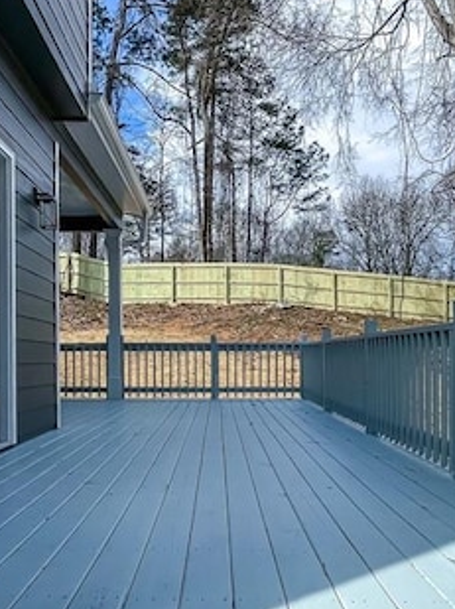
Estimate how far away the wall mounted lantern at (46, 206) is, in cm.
585.5
